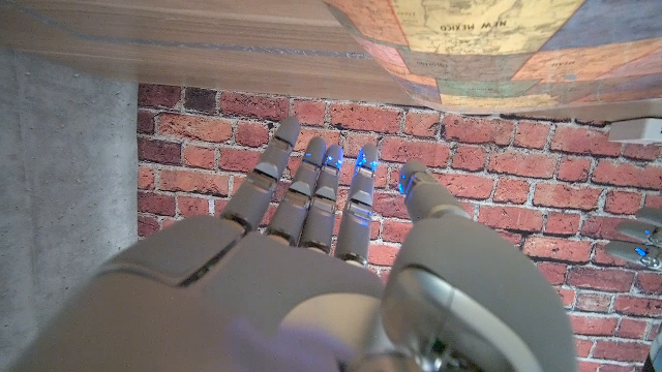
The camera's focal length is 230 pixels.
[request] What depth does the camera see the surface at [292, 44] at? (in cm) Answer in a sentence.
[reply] The camera is 31.7 cm from the surface at [292, 44].
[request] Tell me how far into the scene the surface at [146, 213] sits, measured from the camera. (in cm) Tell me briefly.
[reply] Close to 65.2 cm.
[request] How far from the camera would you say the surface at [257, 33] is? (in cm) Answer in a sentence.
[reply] The depth is 29.7 cm.
